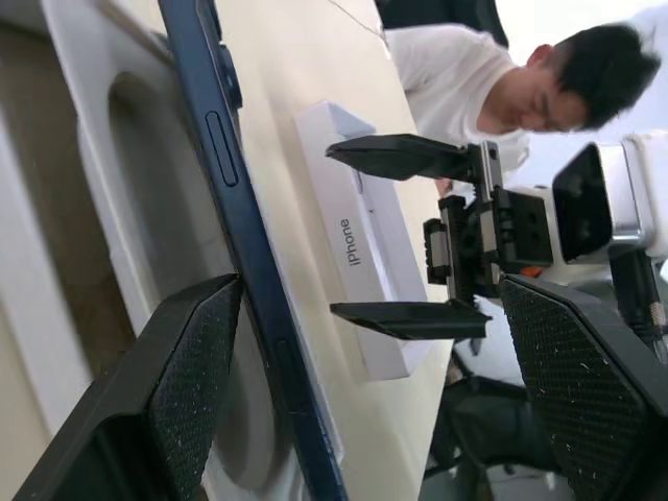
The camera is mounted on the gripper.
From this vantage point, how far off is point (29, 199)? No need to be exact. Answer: 0.11 metres
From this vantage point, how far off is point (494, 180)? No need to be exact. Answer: 0.20 metres
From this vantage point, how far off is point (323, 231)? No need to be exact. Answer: 0.28 metres
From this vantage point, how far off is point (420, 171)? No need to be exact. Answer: 0.21 metres
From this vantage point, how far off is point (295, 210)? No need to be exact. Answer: 0.25 metres
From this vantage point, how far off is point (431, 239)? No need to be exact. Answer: 0.23 metres
